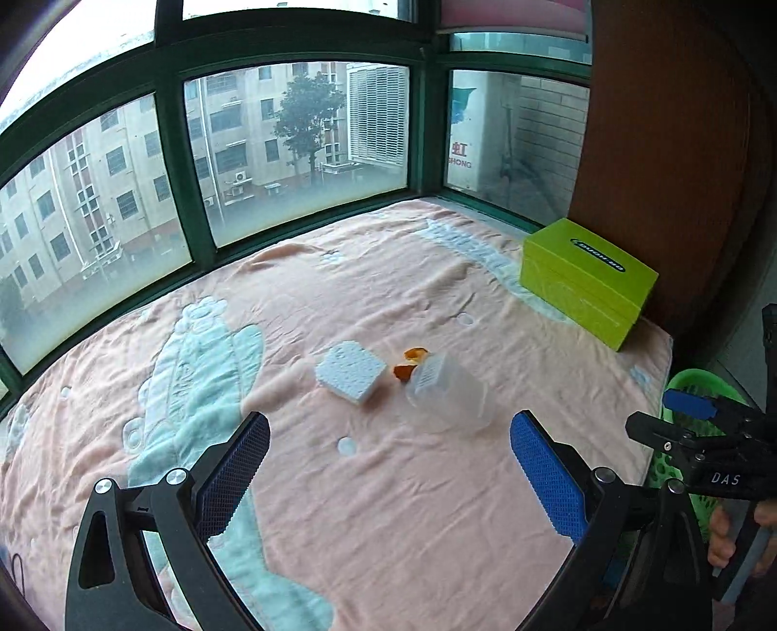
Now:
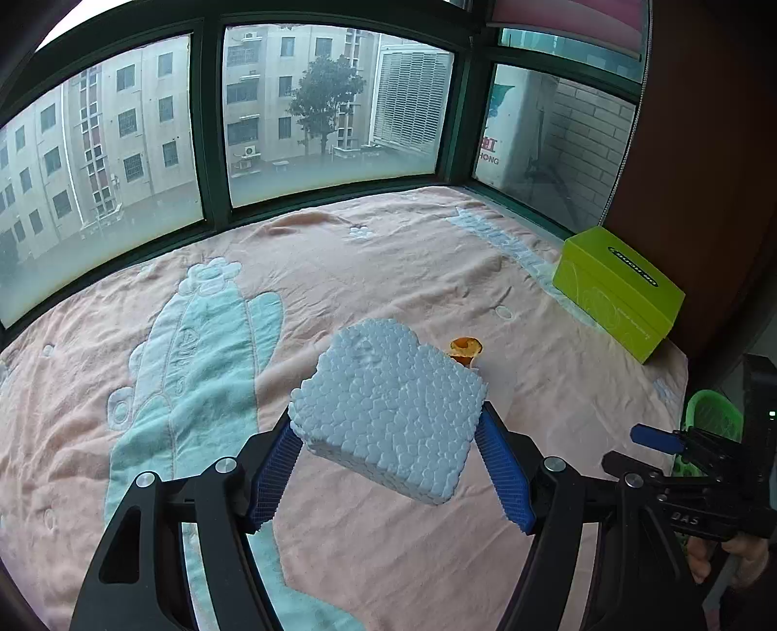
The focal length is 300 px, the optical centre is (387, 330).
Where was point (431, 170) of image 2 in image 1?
[403, 185]
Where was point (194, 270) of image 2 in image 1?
[187, 310]
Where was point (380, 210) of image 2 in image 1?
[352, 234]
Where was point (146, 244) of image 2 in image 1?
[143, 289]
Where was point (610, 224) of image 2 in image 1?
[574, 214]
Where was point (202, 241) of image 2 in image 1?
[192, 283]
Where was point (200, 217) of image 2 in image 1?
[189, 260]
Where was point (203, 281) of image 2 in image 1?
[196, 320]
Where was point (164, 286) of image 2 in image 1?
[162, 327]
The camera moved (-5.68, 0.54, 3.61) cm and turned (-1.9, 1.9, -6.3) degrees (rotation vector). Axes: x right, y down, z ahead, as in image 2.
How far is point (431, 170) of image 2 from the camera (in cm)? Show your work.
Same point in image 1: (403, 185)
Lens distortion: too large to triangulate
Depth by eye ≈ 74.9 cm
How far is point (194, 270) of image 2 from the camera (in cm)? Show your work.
Same point in image 1: (187, 310)
Lens distortion: too large to triangulate
Depth by eye ≈ 37.8 cm
